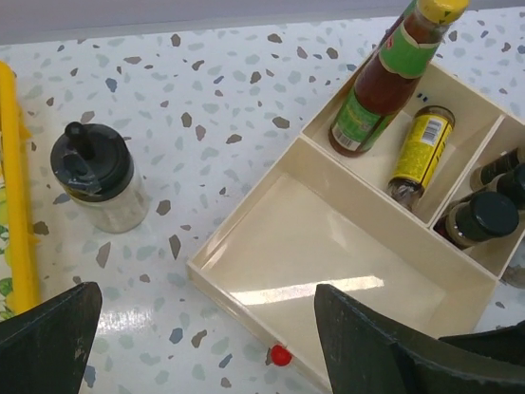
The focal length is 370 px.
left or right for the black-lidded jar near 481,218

right

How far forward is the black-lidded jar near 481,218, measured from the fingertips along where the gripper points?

around 13.3 cm

